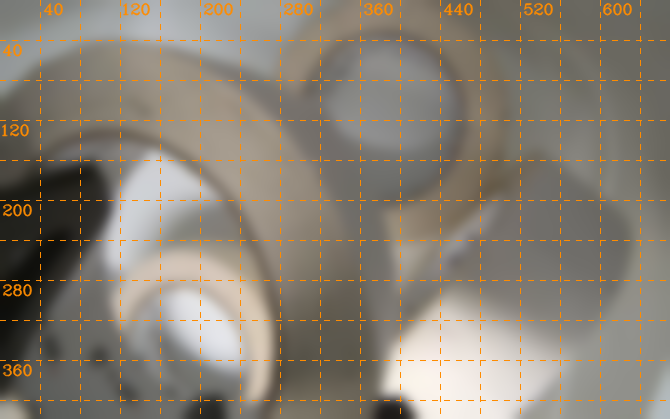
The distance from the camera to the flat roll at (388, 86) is 24.9 centimetres.
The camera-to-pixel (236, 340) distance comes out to 28.3 centimetres.
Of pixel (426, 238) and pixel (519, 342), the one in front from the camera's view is pixel (519, 342).
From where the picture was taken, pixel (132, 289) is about 25.1 centimetres away.
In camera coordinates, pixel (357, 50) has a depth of 23.2 centimetres.
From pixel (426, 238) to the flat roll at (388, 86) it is 8.3 centimetres.
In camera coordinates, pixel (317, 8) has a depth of 25.3 centimetres.
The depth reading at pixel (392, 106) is 25.0 centimetres.
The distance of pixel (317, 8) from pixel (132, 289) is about 18.9 centimetres.
